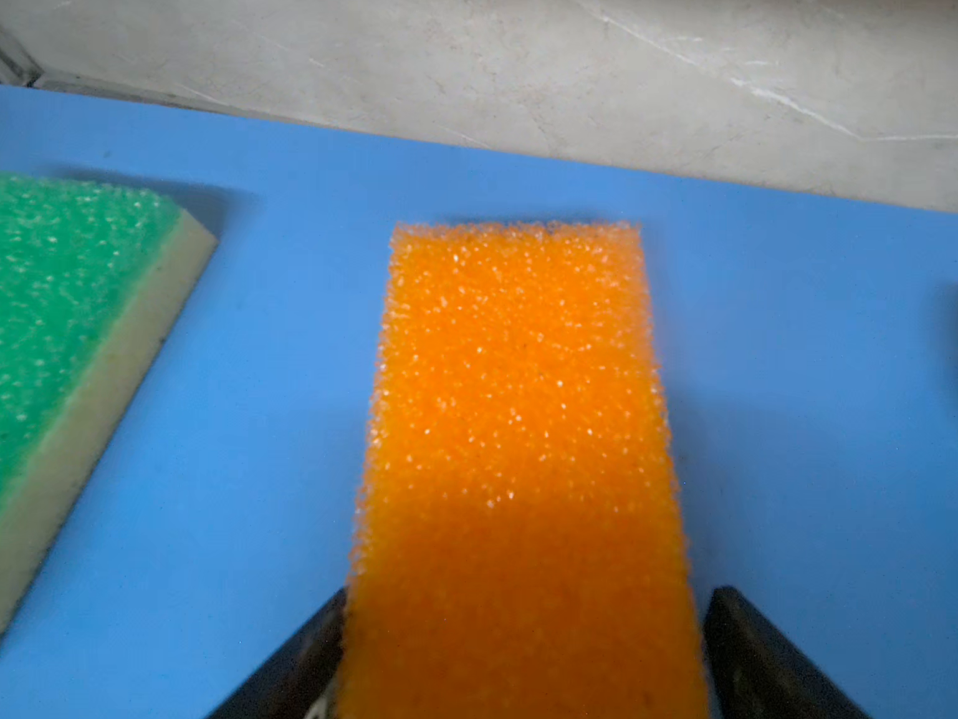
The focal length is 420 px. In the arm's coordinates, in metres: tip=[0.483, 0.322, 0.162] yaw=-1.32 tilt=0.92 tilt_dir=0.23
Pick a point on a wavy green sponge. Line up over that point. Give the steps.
Wavy green sponge: pixel (87, 259)
Spot straight below the gripper: (536, 605)
Offset right in the picture ≈ -0.117 m
Offset up in the picture ≈ 0.076 m
Picture right, in the arm's axes = (cos(yaw), sin(yaw)) = (cos(-1.32), sin(-1.32)) = (0.248, -0.969)
Picture up, in the arm's axes = (-sin(yaw), cos(yaw)) = (0.969, 0.248)
Move = offset right · picture right + offset up · picture up = -0.117 · (0.248, -0.969) + 0.076 · (0.969, 0.248) = (0.045, 0.132) m
Goal = tip + move = (0.483, 0.322) + (0.045, 0.132) = (0.528, 0.454) m
Distance to move = √(0.045² + 0.132²) = 0.139 m
Lined up before moving (within 0.02 m)? 0.139 ≥ 0.02, so no
